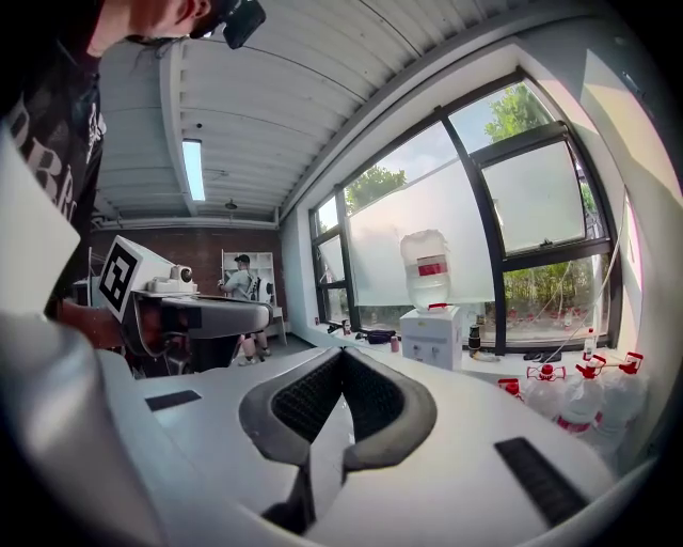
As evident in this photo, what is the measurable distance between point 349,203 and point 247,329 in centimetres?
240.6

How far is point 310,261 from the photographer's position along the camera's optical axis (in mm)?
2998

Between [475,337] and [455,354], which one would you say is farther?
[475,337]

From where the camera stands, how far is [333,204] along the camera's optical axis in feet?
8.71

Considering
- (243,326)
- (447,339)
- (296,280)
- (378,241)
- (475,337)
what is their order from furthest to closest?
(296,280)
(378,241)
(475,337)
(447,339)
(243,326)

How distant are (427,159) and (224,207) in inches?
143.55

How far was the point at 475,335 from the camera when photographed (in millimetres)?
967

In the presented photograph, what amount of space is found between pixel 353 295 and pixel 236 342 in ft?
6.94

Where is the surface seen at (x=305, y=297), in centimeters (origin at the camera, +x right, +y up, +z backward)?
(-65.8, -49.4, -284.2)

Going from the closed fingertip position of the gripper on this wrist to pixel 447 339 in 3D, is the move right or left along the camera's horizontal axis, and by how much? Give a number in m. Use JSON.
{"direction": "right", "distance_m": 0.554}

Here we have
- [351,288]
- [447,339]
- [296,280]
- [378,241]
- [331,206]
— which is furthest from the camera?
[296,280]

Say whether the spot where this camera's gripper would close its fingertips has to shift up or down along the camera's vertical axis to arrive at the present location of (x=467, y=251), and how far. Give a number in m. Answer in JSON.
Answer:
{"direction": "up", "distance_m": 0.204}

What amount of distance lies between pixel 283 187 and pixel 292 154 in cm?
83.7

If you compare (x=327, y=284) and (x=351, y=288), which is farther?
(x=327, y=284)

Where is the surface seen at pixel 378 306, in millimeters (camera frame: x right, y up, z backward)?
(445, -448, -1957)

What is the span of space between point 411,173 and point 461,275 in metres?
1.13

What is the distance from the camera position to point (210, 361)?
14.7 cm

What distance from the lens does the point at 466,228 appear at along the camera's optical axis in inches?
44.28

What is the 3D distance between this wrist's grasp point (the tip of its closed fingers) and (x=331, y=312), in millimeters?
2882

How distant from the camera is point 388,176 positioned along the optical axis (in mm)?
1710

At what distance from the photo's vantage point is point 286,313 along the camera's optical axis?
11.624 ft

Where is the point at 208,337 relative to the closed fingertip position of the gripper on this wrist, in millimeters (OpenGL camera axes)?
(-117, -9, -12)

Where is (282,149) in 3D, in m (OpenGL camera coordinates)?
(-0.807, 1.624, -1.807)

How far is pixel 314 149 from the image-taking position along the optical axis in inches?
76.01

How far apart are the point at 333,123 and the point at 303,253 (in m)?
2.10

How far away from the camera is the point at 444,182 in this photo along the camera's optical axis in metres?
1.22

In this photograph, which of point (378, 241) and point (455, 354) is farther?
point (378, 241)
